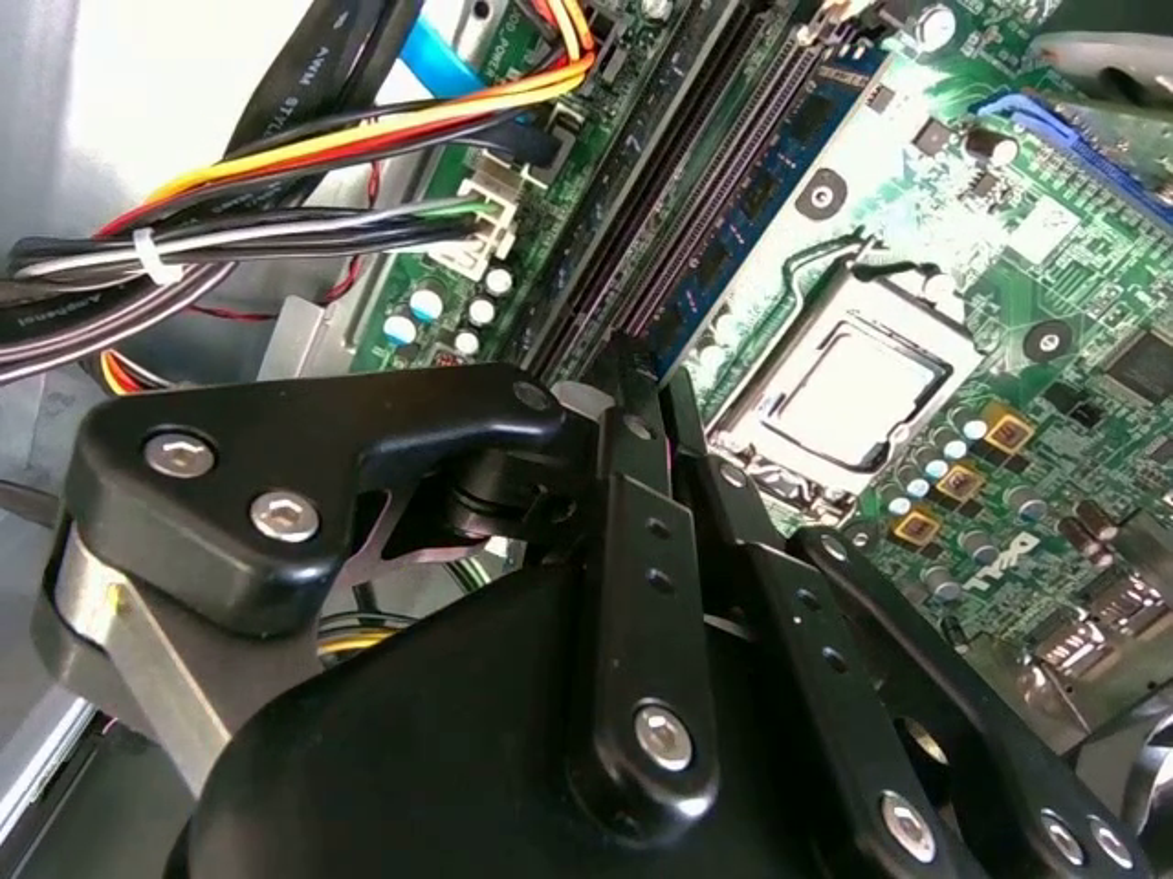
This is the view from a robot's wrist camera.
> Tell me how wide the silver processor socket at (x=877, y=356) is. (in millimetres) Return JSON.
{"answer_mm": 63}
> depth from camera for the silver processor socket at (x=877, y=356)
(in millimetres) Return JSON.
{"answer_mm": 182}
